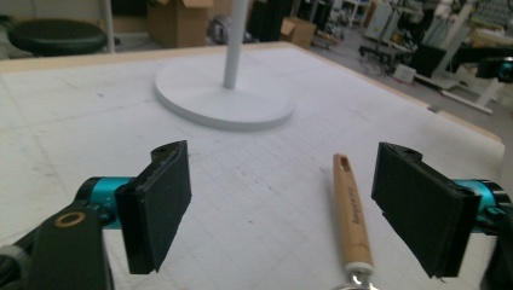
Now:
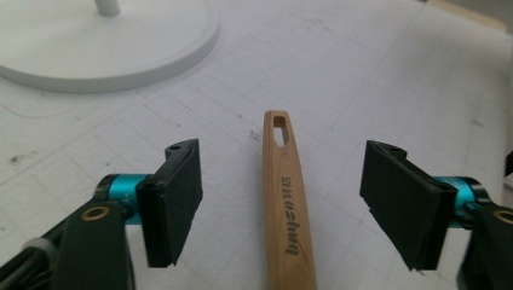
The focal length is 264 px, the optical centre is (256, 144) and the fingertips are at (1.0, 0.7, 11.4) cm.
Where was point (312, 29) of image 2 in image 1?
[355, 116]
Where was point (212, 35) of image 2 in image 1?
[292, 110]
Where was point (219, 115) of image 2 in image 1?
[300, 155]
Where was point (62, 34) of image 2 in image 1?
[203, 94]
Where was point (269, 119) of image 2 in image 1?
[337, 158]
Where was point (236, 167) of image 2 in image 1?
[313, 184]
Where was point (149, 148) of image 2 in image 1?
[260, 164]
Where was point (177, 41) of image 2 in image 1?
[271, 109]
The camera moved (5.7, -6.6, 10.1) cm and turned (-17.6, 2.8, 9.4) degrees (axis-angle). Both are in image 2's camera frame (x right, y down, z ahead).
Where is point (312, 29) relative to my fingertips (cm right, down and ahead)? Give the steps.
Match in image 1: (355, 116)
Lens distortion: small
Without the rotation = (355, 116) rotated by (17.6, -2.8, -9.4) degrees = (336, 13)
Disparity in x = 336 - 312 = 24 px
Pixels from centre = 336 - 256 = 80 px
Depth = (focal length · move right - pixels from centre · move ahead) / disparity = (264 · 5.7 - 80 · 10.1) / 24 = (1504.8 - 808) / 24 = 696.8 / 24 = 29.0 cm
Right of the camera ≈ 6.2 cm
Down from the camera ≈ -12.8 cm
Offset = (right, down, depth) - fingertips = (6.2, -12.8, 29.0) - (1.0, 0.7, 11.4) = (5.2, -13.5, 17.6) cm
Between the fingers? no
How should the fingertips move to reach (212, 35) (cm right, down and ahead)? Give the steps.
Match in image 1: (292, 110)
Lens distortion: small
Without the rotation = (292, 110) rotated by (17.6, -2.8, -9.4) degrees = (268, 17)
Disparity in x = 268 - 212 = 56 px
Pixels from centre = 268 - 256 = 12 px
Depth = (focal length · move right - pixels from centre · move ahead) / disparity = (264 · 5.7 - 12 · 10.1) / 56 = (1504.8 - 121.2) / 56 = 1383.6 / 56 = 24.7 cm
Right of the camera ≈ -4.2 cm
Down from the camera ≈ -10.3 cm
Offset = (right, down, depth) - fingertips = (-4.2, -10.3, 24.7) - (1.0, 0.7, 11.4) = (-5.2, -11.0, 13.3) cm
Between the fingers? no
